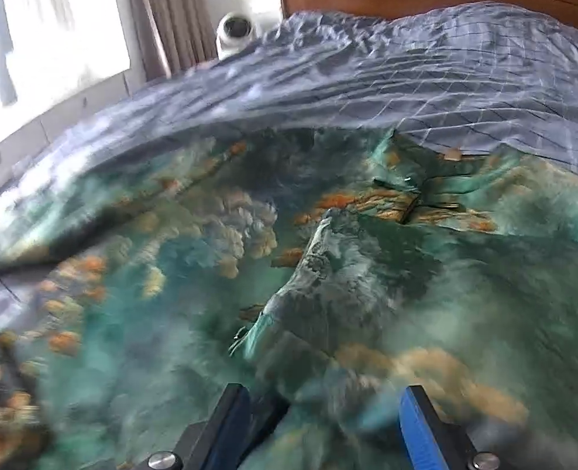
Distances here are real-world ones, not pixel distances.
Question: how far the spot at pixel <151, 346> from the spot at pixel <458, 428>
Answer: About 0.174 meters, straight-line.

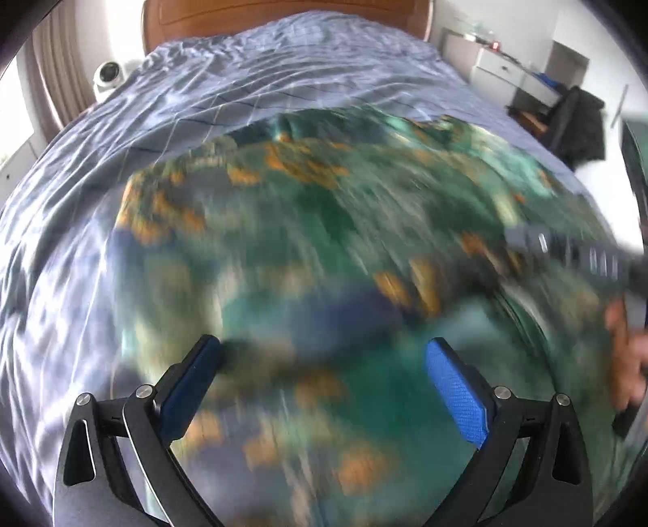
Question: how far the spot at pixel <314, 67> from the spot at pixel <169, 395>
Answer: About 0.774 meters, straight-line.

